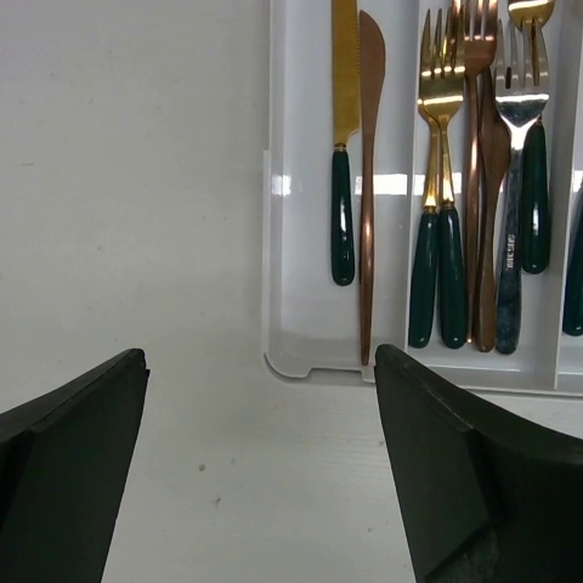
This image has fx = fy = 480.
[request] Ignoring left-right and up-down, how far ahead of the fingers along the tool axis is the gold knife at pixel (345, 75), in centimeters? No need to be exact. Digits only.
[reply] 20
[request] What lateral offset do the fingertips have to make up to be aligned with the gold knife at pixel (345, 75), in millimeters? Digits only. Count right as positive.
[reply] 48
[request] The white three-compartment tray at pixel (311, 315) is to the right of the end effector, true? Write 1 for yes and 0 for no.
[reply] 1
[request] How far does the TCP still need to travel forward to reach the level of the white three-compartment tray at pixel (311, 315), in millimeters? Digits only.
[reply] 108
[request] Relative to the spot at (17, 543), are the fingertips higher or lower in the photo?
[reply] higher
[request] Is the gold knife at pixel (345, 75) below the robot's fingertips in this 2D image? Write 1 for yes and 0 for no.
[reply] 0
